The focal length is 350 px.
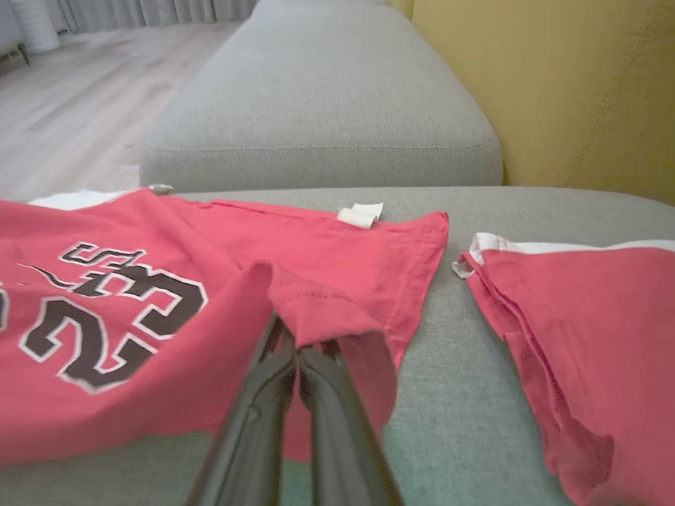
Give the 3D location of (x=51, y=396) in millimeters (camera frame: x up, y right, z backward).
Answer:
(-66, -132, -138)

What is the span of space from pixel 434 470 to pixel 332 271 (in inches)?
4.74

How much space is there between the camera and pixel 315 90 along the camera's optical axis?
0.575 m

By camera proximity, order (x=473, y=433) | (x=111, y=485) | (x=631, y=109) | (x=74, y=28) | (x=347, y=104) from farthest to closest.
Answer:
(x=74, y=28) → (x=347, y=104) → (x=631, y=109) → (x=473, y=433) → (x=111, y=485)

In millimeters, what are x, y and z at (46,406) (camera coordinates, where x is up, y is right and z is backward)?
(-65, -124, -127)

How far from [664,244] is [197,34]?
3.177 meters

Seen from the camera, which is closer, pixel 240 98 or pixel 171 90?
pixel 240 98

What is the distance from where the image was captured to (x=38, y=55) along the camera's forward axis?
2.348 metres

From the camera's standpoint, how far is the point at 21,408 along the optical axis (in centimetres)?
12.5

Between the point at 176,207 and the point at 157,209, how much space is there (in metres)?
0.022

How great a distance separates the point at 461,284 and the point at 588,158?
1.129ft

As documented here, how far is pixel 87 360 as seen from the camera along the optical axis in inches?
6.37

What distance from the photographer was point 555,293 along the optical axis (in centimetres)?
19.3

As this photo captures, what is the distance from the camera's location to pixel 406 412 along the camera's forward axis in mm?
171

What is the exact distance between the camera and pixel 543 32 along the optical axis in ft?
1.672

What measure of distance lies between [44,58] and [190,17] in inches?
49.63

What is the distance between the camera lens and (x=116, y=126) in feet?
4.519

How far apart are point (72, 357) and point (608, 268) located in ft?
0.979

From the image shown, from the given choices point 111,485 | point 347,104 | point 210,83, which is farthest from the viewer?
point 210,83

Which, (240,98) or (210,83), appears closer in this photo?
(240,98)

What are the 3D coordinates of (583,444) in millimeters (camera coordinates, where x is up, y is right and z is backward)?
(-76, 97, -140)

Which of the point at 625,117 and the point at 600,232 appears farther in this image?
the point at 625,117

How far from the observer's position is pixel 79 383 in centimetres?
15.2
